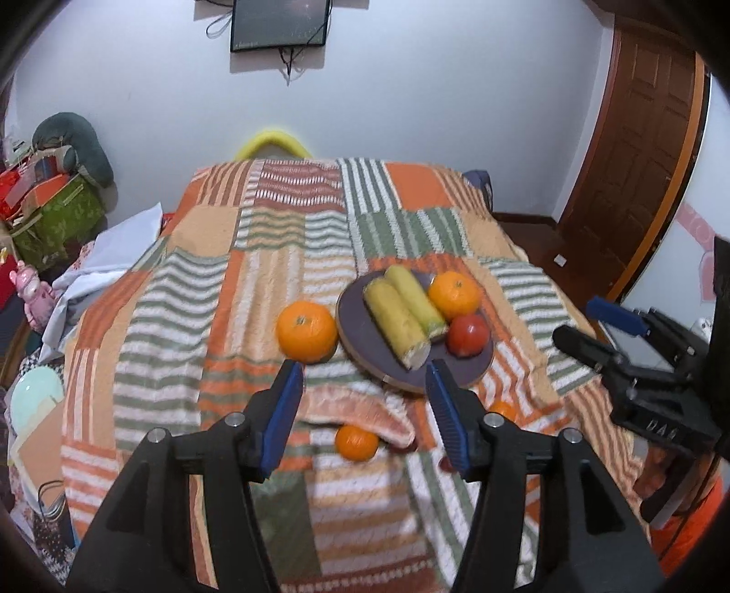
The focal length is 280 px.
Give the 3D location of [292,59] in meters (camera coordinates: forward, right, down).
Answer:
(0.846, -0.311, -0.988)

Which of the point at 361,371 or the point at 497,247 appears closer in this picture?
the point at 361,371

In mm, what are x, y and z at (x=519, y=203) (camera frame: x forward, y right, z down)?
(1730, 1104, -649)

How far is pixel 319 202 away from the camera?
492mm

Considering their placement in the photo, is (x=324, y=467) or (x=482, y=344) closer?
(x=324, y=467)

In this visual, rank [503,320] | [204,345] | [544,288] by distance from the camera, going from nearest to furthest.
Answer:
[204,345]
[503,320]
[544,288]

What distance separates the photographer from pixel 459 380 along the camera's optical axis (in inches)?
10.62

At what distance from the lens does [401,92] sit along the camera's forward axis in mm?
1064

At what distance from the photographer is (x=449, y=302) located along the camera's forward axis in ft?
1.03

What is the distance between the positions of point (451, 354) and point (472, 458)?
0.845 ft

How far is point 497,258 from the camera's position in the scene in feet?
1.56

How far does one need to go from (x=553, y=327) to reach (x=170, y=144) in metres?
1.52

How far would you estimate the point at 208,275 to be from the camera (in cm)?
34.1

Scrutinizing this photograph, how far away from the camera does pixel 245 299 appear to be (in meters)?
0.31

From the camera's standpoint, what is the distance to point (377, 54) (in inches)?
35.61

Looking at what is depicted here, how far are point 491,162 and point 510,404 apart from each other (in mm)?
1605

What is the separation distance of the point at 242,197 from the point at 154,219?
39.8 cm
